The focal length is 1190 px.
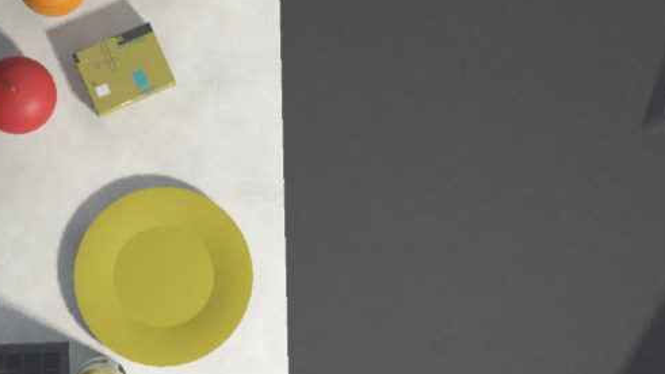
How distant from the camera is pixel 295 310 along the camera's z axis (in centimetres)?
191.9

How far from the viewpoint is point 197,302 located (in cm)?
124.0

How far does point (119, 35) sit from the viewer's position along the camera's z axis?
3.999ft

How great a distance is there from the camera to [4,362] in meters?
1.195

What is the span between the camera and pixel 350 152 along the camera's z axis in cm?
194.8

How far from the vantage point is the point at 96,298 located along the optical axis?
1.216 metres

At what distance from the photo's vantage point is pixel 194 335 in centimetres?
123.2
